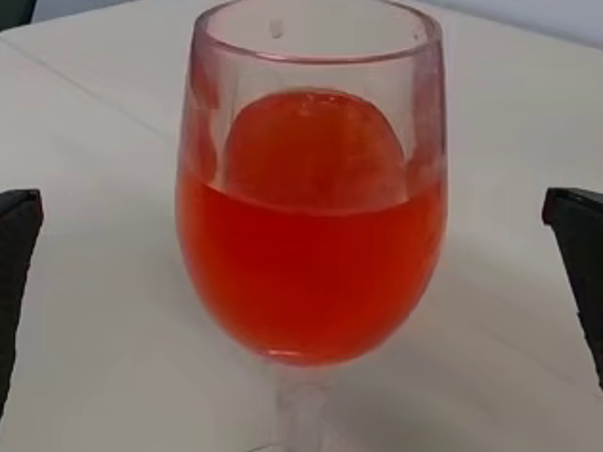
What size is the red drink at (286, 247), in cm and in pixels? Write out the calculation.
True size ~ 6.6 cm
Opposite edges: (222, 323), (389, 128)
Size in pixels = sqrt((389 - 222)**2 + (323 - 128)**2) = 257 px
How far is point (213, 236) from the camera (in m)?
0.184
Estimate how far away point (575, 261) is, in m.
0.098
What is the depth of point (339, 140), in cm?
16.8
